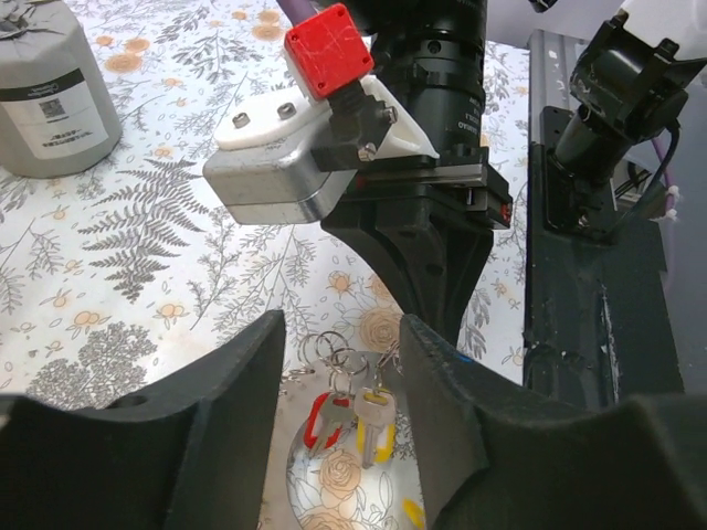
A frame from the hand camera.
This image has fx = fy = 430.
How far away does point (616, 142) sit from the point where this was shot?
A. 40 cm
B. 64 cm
A
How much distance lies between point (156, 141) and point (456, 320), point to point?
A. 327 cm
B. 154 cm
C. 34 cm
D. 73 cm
C
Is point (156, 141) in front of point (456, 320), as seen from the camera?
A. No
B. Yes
A
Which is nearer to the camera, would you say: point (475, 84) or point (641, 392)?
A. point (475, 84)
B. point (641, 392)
A
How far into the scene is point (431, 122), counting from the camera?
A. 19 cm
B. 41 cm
A
